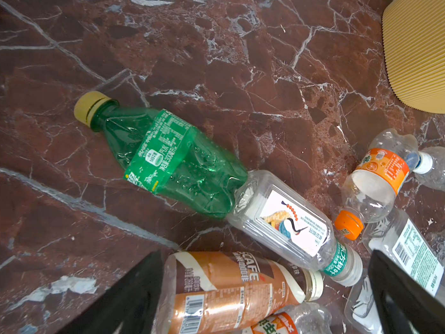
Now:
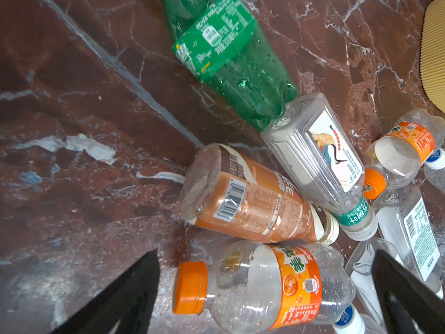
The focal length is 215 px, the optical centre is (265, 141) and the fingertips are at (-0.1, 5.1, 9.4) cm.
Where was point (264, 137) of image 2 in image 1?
[228, 220]
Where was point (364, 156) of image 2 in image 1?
[341, 192]
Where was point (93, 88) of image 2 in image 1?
[65, 233]
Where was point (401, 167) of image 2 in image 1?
[379, 195]
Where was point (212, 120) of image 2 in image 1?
[178, 218]
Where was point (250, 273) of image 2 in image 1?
out of view
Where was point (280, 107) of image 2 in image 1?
[228, 200]
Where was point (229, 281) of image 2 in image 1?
out of view
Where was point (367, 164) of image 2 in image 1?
[344, 202]
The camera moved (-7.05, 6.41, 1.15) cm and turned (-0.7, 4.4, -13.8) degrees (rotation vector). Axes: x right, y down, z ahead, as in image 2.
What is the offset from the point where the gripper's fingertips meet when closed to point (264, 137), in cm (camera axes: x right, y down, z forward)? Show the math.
Same point in image 1: (228, 220)
Lens distortion: small
Corrected for the turn = (228, 220) rotated by (0.7, -4.4, 13.8) degrees = (193, 205)
Disparity in x = 193 - 264 = -71 px
Pixels from centre = 193 - 265 = -72 px
Depth = (focal length · move right - pixels from centre · move ahead) / disparity = (215 · (-7.05) - (-72) · 1.15) / (-71) = (-1515.75 - (-82.8)) / (-71) = -1432.95 / (-71) = 20.2 cm
Right of the camera = (x - centre x) · depth / focal length = (264 - 265) · 20.2 / 215 = -0.1 cm
Down from the camera = (y - centre y) · depth / focal length = (137 - 141) · 20.2 / 215 = -0.4 cm
Offset = (right, down, depth) - fingertips = (-0.1, -0.4, 20.2) - (-0.1, 5.1, 9.4) = (0.0, -5.5, 10.8) cm
Would the fingertips close on that exact spot? no
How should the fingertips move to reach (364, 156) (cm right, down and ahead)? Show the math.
Same point in image 1: (341, 192)
Lens distortion: small
Corrected for the turn = (341, 192) rotated by (0.7, -4.4, 13.8) degrees = (309, 202)
Disparity in x = 309 - 364 = -55 px
Pixels from centre = 309 - 265 = 44 px
Depth = (focal length · move right - pixels from centre · move ahead) / disparity = (215 · (-7.05) - 44 · 1.15) / (-55) = (-1515.75 - 50.6) / (-55) = -1566.35 / (-55) = 28.5 cm
Right of the camera ≈ 13.1 cm
Down from the camera ≈ 1.8 cm
Offset = (right, down, depth) - fingertips = (13.1, 1.8, 28.5) - (-0.1, 5.1, 9.4) = (13.2, -3.3, 19.1) cm
Would the fingertips close on that exact spot? no
